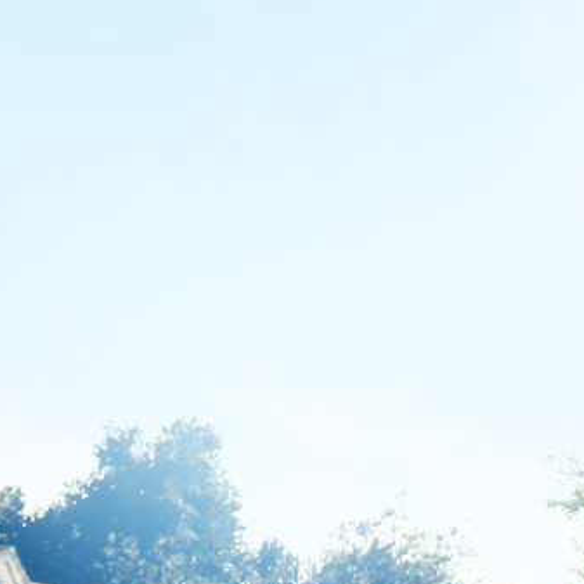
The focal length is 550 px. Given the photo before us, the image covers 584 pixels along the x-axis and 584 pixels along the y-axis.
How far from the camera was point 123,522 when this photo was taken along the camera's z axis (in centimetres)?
6713

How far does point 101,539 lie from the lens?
6246 centimetres

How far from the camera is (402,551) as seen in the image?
183 ft

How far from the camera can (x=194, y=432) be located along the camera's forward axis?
72.6 metres

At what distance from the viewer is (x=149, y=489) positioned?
233ft
